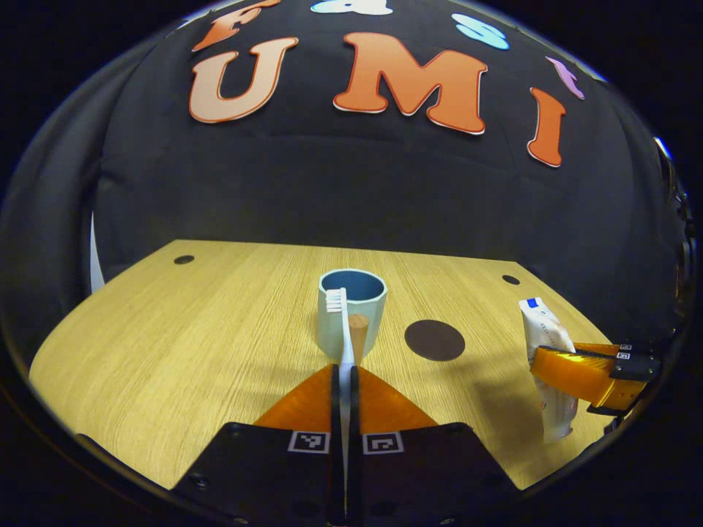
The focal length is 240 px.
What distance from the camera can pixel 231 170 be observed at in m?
0.47

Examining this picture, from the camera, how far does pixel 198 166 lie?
1.499ft

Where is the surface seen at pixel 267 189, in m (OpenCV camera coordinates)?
(-0.197, -0.201, 0.505)

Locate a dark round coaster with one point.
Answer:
(434, 339)

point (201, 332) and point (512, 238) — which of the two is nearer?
point (201, 332)

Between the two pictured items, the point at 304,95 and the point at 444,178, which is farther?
the point at 444,178

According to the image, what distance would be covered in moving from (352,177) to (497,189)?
1.297 ft

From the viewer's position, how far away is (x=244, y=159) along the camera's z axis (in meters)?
0.46

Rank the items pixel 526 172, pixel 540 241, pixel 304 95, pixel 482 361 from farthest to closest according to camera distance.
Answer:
pixel 540 241 → pixel 526 172 → pixel 304 95 → pixel 482 361

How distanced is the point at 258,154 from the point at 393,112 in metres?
0.32

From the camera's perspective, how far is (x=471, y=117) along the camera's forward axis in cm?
39.7

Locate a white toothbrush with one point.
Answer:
(342, 322)

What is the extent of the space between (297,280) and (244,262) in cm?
14.8

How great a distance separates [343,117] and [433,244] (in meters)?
0.42

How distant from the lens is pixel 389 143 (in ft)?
1.47

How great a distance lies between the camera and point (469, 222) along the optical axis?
22.33 inches

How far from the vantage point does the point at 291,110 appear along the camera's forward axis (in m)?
0.39

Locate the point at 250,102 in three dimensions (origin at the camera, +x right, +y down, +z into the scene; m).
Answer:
(-0.224, -0.416, 0.370)

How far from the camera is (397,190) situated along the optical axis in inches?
20.16
